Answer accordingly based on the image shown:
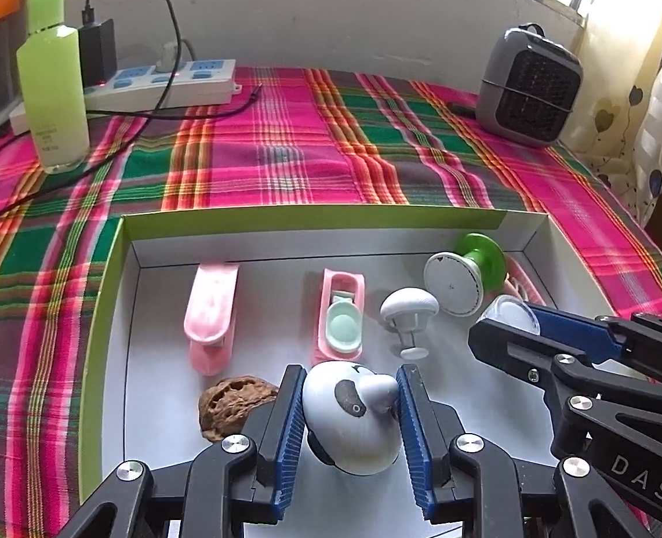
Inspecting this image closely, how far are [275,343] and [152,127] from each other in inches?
8.96

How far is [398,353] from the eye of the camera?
15.7cm

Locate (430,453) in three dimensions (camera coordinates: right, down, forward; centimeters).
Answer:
(2.3, 4.2, 7.2)

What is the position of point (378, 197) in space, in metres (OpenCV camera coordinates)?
(0.031, -0.048, 0.235)

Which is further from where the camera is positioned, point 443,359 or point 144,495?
point 443,359

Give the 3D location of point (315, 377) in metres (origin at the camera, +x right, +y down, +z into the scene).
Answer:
(-0.005, 0.034, 0.108)

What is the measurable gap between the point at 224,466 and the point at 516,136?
1.385ft

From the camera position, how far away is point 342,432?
9.7 cm

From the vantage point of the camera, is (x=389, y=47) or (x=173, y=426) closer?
(x=173, y=426)

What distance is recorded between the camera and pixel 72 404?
0.12 meters

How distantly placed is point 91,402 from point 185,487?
54mm

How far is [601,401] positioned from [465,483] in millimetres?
48

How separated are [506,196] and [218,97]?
0.27 metres

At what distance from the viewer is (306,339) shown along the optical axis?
0.15 m

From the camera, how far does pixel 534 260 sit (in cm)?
21.0

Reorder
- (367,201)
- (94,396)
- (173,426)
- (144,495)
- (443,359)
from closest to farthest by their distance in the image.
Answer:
(144,495)
(94,396)
(173,426)
(443,359)
(367,201)

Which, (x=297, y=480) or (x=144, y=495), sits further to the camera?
(x=297, y=480)

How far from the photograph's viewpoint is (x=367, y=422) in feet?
0.33

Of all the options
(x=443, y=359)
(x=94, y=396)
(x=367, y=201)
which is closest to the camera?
(x=94, y=396)

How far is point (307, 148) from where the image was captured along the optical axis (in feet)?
0.87

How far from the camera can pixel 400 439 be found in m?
0.11

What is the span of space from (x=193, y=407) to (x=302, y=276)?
82 mm

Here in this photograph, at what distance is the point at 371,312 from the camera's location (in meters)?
0.17
